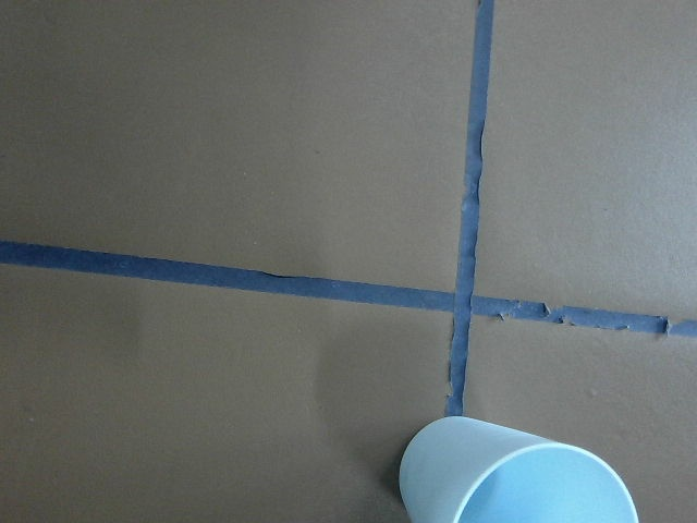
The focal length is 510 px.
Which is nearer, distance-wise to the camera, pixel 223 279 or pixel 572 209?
pixel 223 279

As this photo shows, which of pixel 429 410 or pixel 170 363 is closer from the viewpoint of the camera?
pixel 170 363

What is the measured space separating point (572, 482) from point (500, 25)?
23.9 cm

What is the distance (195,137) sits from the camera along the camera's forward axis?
0.248m

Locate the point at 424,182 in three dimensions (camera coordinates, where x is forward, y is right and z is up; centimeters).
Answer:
(27.3, 4.0, 4.4)

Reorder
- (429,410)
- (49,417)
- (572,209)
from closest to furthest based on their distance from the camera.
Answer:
(49,417) → (429,410) → (572,209)

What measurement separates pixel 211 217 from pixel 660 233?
0.260 m

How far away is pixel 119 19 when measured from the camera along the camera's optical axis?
0.796 feet

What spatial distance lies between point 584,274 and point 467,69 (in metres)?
0.134

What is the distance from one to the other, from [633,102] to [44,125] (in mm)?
321

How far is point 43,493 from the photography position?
227 mm

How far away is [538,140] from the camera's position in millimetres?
289

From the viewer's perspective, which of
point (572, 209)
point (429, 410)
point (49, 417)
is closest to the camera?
point (49, 417)

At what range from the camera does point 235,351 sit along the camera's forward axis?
0.814 feet

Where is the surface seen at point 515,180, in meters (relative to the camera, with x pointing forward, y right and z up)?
(0.285, 0.094, 0.047)

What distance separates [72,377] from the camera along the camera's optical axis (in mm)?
232

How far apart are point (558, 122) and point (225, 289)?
0.683 feet

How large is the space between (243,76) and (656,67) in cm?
24.8

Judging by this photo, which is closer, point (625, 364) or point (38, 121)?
point (38, 121)

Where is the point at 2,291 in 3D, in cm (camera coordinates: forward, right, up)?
(22.7, -15.6, -1.2)

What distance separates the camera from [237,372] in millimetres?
248

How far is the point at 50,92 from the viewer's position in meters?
0.235

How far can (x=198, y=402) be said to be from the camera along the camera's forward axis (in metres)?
0.243
